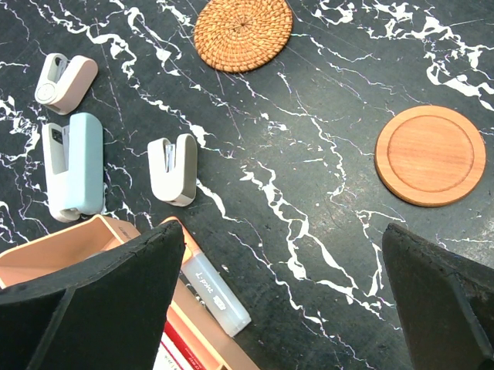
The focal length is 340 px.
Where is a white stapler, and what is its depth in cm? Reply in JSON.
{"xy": [171, 157], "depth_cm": 30.6}
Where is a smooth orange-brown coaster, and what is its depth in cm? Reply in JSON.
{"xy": [431, 154], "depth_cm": 28.1}
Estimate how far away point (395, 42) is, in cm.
32.0
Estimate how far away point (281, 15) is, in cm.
34.4
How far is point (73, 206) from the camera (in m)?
0.301
